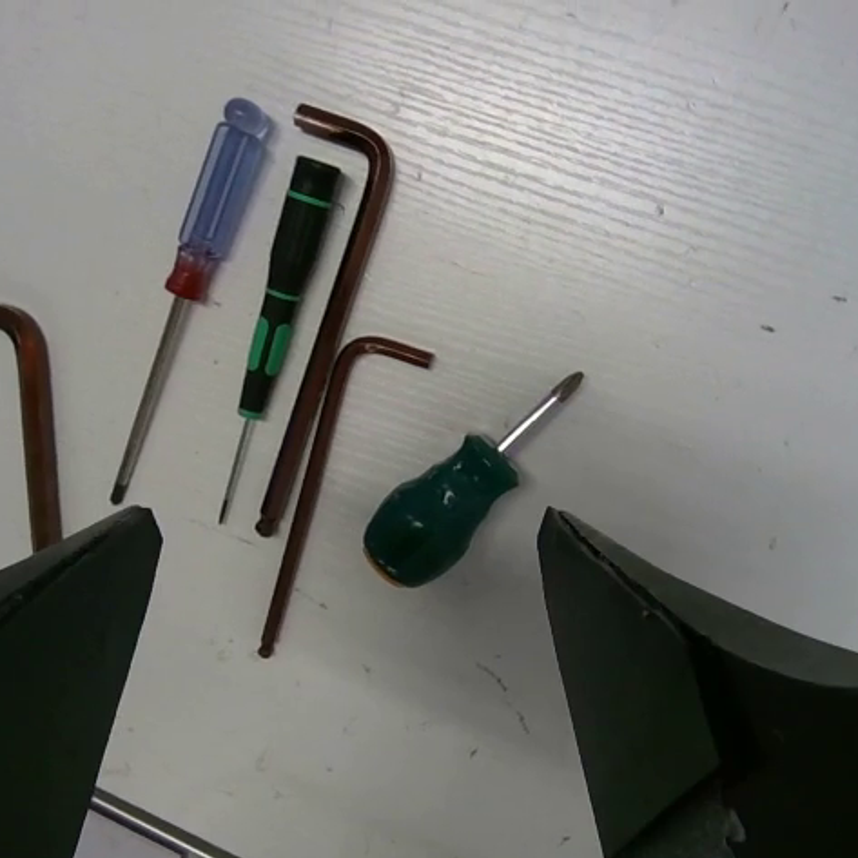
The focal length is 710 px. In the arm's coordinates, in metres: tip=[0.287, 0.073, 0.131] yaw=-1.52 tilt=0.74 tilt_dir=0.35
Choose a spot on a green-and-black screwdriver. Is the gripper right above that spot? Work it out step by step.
Green-and-black screwdriver: at (307, 209)
Spot straight below the gripper: (444, 432)
Offset right in the image ≈ -0.046 m
Offset up in the image ≈ 0.078 m
Image right, in the arm's axes = (cos(yaw), sin(yaw)) = (cos(-1.52), sin(-1.52)) = (0.051, -0.999)
Image up, in the arm's axes = (-sin(yaw), cos(yaw)) = (0.999, 0.051)
Move = offset right × image right + offset up × image up = -0.046 × (0.051, -0.999) + 0.078 × (0.999, 0.051) = (0.076, 0.050) m
New position = tip + move = (0.287, 0.073) + (0.076, 0.050) = (0.363, 0.123) m
Distance to move = √(0.076² + 0.050²) = 0.091 m
Lined up (within 0.02 m)? 0.091 ≥ 0.02, so no
